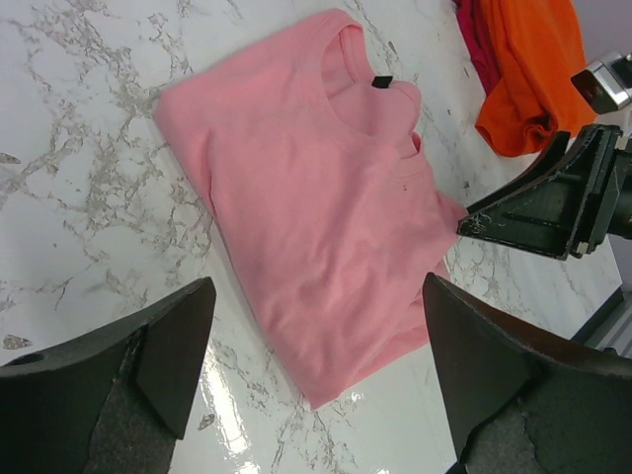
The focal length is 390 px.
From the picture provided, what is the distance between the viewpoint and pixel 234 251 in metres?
0.238

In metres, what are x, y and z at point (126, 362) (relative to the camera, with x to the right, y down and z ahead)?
(-0.042, 0.027, 0.082)

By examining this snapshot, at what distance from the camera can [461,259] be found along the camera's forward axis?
0.389 meters

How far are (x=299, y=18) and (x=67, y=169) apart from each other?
22.4 cm

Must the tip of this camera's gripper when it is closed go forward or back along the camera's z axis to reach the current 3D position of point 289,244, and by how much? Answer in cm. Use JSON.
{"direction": "forward", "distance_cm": 9.6}

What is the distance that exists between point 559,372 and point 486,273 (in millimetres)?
371

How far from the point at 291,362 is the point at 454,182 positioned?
0.873 feet

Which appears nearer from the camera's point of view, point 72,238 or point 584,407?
point 584,407

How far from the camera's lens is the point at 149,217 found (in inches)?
8.86

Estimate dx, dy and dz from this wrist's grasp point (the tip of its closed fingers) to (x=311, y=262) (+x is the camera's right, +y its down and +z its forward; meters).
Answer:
(-0.005, -0.003, 0.101)

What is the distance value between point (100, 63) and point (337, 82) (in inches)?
7.07

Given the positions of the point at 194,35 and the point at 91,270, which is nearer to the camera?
the point at 91,270

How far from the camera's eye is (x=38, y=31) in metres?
0.210

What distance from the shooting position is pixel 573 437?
62 millimetres

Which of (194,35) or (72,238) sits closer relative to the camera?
(72,238)

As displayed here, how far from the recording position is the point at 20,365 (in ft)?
0.227

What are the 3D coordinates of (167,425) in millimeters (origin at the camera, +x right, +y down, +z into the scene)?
(-41, 50, 103)

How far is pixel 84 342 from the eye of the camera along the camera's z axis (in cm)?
8.5

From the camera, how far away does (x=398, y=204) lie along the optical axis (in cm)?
30.6

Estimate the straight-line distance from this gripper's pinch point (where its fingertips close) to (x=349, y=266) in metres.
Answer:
0.114

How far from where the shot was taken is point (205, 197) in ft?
0.778

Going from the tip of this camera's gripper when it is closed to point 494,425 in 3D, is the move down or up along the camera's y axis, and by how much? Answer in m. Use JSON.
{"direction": "down", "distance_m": 0.025}

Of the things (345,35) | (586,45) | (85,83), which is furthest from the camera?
(586,45)

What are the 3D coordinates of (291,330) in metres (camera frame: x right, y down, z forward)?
(-0.019, 0.058, 0.243)

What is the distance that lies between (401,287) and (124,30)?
245 millimetres

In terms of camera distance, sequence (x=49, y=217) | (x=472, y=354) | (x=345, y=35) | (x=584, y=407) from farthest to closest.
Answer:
(x=345, y=35), (x=49, y=217), (x=472, y=354), (x=584, y=407)

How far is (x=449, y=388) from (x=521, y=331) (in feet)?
0.123
